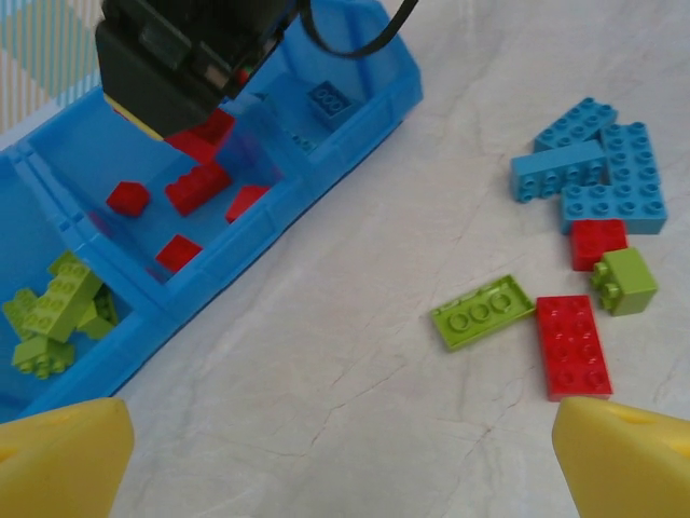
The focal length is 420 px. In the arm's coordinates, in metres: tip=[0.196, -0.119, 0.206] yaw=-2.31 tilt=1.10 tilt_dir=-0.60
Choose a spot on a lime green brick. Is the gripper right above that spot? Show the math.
Lime green brick: at (56, 315)
Spot straight below the gripper: (429, 508)
Error right in the image ≈ -0.273 m
Error up in the image ≈ 0.137 m
Image right, in the arm's axes = (cos(yaw), sin(yaw)) = (cos(-2.31), sin(-2.31)) = (-0.674, -0.739)
Image up, in the arm's axes = (-sin(yaw), cos(yaw)) = (0.739, -0.674)
Move = error right × image right + error up × image up = -0.273 × (-0.674, -0.739) + 0.137 × (0.739, -0.674) = (0.285, 0.109) m
New position = tip + move = (0.196, -0.119) + (0.285, 0.109) = (0.481, -0.010) m
Distance to move = √(0.285² + 0.109²) = 0.305 m
Lined up (within 0.02 m)? 0.305 ≥ 0.02, so no
